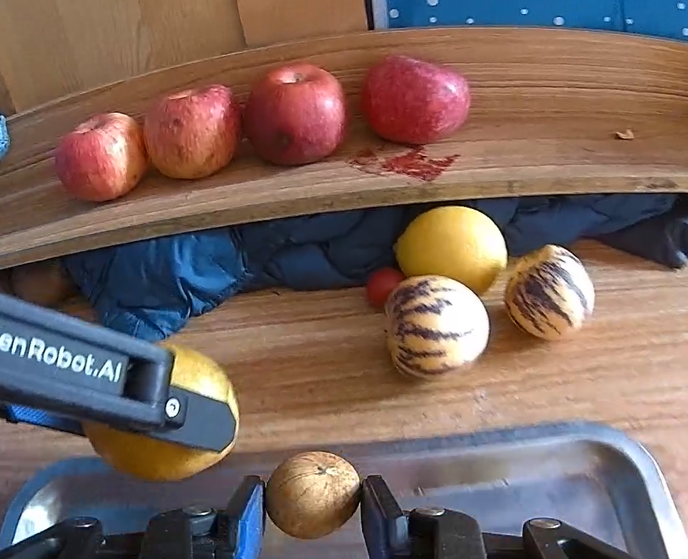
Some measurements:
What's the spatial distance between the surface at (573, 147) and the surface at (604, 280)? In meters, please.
0.090

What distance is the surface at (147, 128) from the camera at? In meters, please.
0.318

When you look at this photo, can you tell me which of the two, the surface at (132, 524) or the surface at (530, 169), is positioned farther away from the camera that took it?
surface at (530, 169)

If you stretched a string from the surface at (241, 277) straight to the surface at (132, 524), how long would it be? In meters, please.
0.169

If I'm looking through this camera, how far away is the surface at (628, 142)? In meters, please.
0.325

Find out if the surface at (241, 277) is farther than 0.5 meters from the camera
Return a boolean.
false

